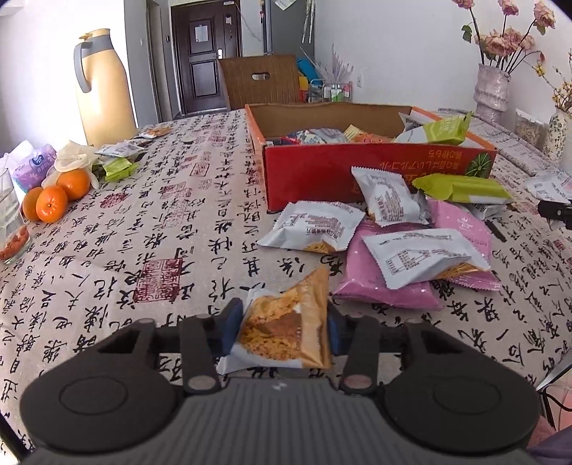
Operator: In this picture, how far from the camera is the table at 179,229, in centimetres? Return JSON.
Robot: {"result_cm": 25.0}
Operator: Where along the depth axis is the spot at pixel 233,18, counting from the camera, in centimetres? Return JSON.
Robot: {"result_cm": 328.7}
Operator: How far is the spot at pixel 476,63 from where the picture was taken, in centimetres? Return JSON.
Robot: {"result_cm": 69.0}
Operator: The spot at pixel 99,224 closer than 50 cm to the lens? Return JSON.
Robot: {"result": true}
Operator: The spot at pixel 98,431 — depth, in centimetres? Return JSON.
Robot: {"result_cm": 3.4}
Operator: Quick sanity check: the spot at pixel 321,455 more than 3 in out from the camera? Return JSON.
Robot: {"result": false}
